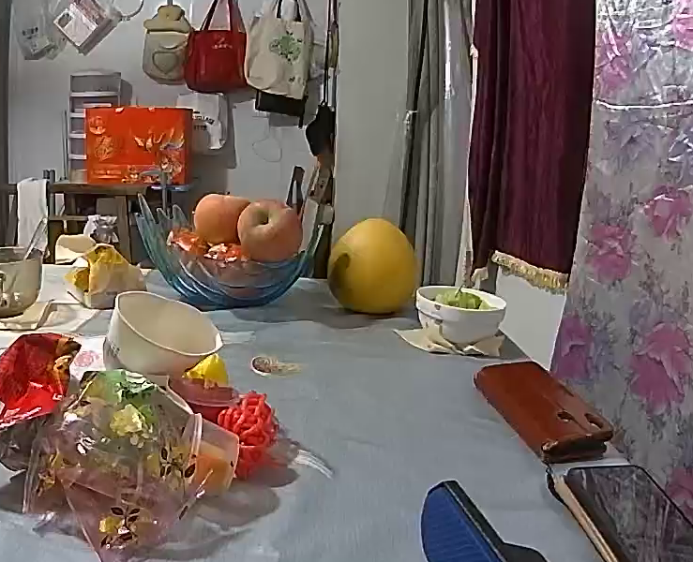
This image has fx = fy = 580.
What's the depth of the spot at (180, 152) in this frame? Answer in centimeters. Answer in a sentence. Seen from the camera, the spot at (180, 152) lies at a depth of 223.5 centimeters.
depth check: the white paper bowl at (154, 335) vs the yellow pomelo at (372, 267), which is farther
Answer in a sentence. Seen from the camera, of the white paper bowl at (154, 335) and the yellow pomelo at (372, 267) the further one is the yellow pomelo.
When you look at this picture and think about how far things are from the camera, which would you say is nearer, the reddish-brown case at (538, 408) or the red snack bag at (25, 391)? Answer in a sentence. Of the reddish-brown case at (538, 408) and the red snack bag at (25, 391), the one in front from the camera's view is the red snack bag.
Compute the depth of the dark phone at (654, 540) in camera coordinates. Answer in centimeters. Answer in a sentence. The estimated depth of the dark phone at (654, 540) from the camera is 31.7 centimeters.
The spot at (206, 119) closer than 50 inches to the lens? no
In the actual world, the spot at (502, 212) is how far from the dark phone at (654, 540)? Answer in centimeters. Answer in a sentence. The segment joining the spot at (502, 212) and the dark phone at (654, 540) has a length of 100.0 centimeters.
